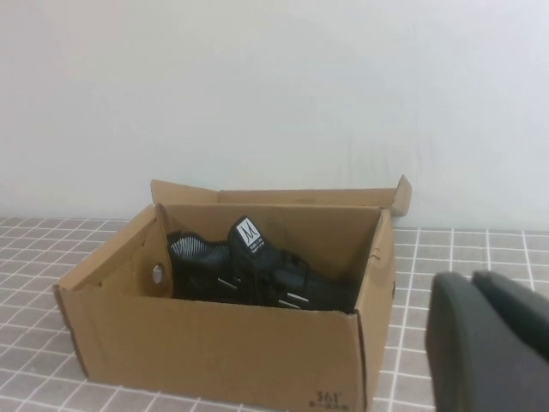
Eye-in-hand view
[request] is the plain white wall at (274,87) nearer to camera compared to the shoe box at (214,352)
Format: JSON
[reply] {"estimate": false}
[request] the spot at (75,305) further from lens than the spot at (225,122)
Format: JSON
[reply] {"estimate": false}
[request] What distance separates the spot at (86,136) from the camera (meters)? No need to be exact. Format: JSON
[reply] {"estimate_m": 0.96}
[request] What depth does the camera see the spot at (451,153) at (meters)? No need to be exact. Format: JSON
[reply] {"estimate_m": 0.76}
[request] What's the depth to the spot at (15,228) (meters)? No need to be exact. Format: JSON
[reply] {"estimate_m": 0.98}
